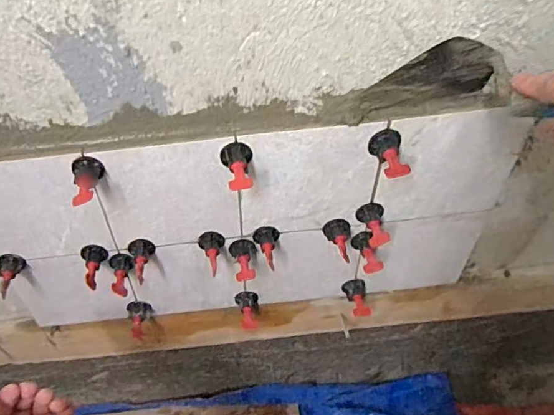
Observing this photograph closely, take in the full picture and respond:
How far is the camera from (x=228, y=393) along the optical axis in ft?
3.019

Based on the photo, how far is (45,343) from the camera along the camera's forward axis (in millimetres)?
680

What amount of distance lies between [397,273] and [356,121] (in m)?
0.276

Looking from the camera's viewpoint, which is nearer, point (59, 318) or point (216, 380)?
point (59, 318)

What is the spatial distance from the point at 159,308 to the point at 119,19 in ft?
1.331

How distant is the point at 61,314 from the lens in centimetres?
62.8

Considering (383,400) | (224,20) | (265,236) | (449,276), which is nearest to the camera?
(224,20)

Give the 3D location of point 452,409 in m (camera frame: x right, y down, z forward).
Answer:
(0.333, 0.393, 0.958)

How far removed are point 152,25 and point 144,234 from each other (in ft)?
0.788

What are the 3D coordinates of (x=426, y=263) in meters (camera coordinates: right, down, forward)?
(0.198, 0.079, 0.676)

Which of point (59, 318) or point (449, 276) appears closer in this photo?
point (59, 318)

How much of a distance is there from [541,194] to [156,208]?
470 millimetres

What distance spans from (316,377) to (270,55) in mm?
695

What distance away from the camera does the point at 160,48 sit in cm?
41.0

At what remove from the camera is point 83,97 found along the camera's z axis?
42.8 cm

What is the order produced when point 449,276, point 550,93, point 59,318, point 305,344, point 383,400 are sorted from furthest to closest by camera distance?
point 383,400 > point 305,344 > point 449,276 > point 59,318 > point 550,93

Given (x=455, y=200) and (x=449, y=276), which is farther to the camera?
(x=449, y=276)

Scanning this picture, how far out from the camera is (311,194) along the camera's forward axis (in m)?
0.544

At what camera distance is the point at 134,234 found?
54.0cm

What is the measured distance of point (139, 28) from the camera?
15.53 inches

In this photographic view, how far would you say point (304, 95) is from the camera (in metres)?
0.470

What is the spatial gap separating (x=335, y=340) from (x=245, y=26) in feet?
1.996

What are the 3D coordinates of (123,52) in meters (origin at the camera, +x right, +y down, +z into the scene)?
(-0.134, -0.134, 0.405)
